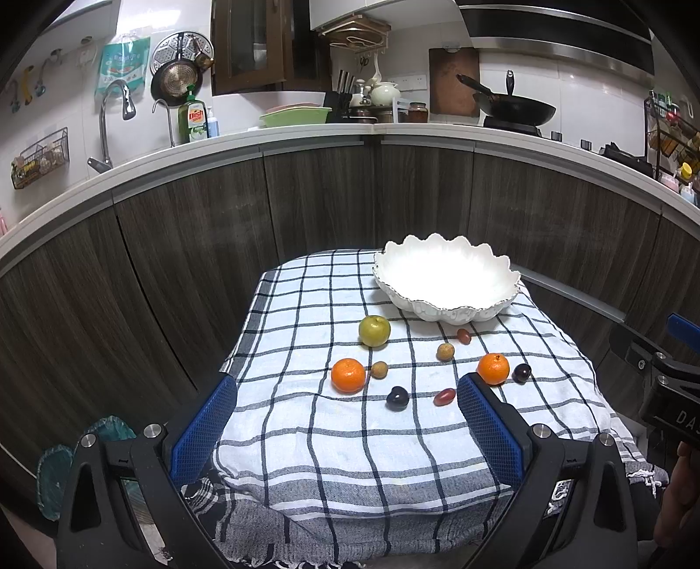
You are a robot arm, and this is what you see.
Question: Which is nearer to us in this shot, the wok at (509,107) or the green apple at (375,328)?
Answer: the green apple

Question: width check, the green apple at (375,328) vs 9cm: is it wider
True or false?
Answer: false

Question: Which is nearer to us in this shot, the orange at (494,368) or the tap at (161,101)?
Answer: The orange is nearer.

